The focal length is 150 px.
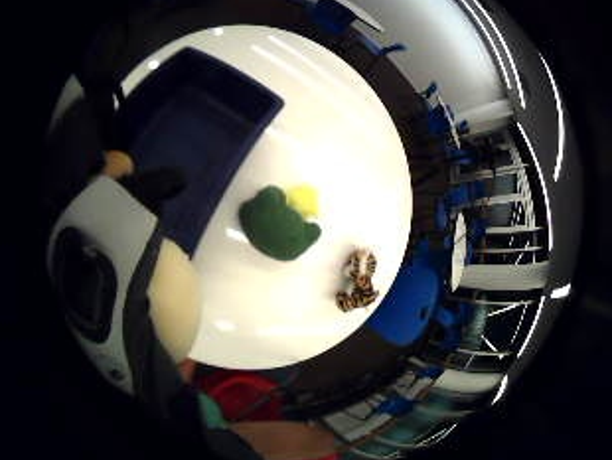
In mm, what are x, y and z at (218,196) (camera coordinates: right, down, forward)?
(-105, -39, 158)

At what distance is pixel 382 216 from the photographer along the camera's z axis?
440 millimetres

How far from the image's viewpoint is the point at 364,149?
383 mm

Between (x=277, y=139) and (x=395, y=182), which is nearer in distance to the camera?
(x=277, y=139)

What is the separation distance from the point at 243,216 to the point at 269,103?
0.600 ft

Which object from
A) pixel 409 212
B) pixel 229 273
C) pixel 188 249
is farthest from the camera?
pixel 409 212

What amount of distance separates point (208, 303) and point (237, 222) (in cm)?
16.7

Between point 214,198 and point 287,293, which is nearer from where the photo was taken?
point 214,198

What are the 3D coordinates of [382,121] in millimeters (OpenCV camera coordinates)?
(285, -402, 428)

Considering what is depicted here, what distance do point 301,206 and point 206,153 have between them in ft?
0.625

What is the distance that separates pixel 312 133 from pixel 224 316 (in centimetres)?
43.8

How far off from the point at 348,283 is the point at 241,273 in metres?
0.283

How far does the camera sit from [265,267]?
285mm

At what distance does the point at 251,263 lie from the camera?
0.271 metres

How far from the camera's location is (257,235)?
0.740ft

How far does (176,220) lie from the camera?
7.28 inches

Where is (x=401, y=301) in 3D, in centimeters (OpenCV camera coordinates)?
(50.3, 38.5, 66.0)

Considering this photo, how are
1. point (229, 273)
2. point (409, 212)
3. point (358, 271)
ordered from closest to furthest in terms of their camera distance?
1. point (229, 273)
2. point (358, 271)
3. point (409, 212)

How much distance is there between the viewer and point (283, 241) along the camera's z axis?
0.222 meters

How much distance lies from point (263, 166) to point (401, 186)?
516 mm

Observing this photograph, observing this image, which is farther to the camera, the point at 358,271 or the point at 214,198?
the point at 358,271

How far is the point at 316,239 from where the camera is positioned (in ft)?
0.818

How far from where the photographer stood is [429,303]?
0.587 meters
